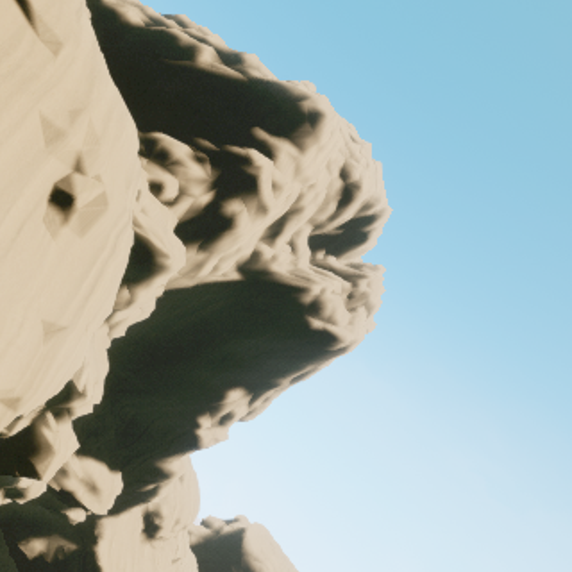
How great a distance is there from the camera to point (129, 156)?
1535 cm

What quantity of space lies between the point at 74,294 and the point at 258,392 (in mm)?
33825

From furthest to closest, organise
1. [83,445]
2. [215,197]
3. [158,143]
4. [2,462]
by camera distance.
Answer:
[83,445]
[215,197]
[158,143]
[2,462]

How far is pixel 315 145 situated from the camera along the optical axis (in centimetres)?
3264

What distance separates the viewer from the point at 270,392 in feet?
153

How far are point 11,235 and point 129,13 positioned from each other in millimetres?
22413

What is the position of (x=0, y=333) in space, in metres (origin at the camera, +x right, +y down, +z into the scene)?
(-5.41, 0.89, 10.48)

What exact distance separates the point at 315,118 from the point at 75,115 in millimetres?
22035

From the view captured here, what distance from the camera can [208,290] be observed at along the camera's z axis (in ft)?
113

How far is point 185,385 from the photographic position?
39.6m

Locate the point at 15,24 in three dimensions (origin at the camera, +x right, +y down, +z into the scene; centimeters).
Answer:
(-533, -513, 992)

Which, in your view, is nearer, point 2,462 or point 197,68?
point 2,462

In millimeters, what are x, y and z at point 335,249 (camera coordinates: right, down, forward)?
(3415, -3019, 44017)

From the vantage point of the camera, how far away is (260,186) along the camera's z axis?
2946 centimetres

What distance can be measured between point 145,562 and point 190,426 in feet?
45.6

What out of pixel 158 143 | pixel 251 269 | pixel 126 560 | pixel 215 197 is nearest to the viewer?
pixel 158 143

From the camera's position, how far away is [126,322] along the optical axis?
85.2 feet

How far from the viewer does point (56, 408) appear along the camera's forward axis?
21272 millimetres

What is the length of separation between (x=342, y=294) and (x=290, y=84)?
14.9 metres

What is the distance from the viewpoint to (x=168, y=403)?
41.0 meters

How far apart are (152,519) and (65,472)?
16541 mm

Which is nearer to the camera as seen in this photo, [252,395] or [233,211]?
[233,211]
